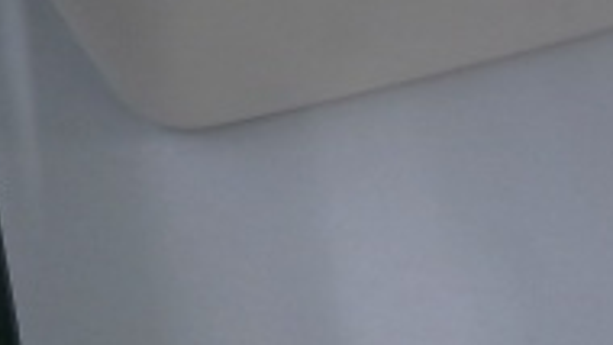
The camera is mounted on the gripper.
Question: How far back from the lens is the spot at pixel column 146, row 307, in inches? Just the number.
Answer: 10.0

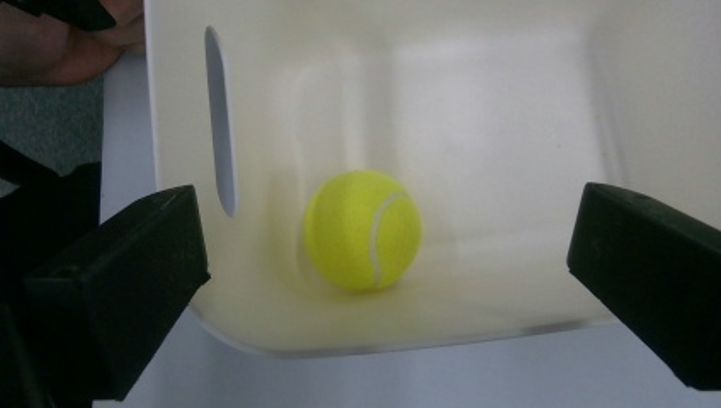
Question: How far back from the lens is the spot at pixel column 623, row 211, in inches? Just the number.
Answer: 2.9

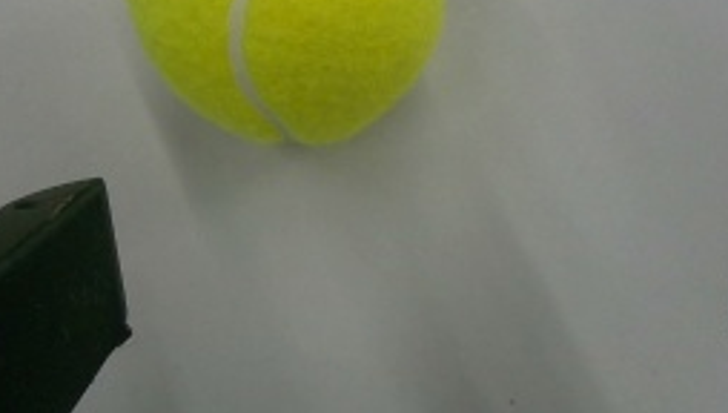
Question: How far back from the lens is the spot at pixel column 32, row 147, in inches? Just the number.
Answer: 6.5

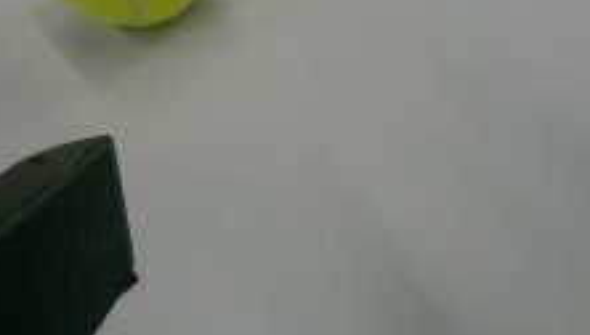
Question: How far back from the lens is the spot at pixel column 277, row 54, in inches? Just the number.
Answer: 9.1

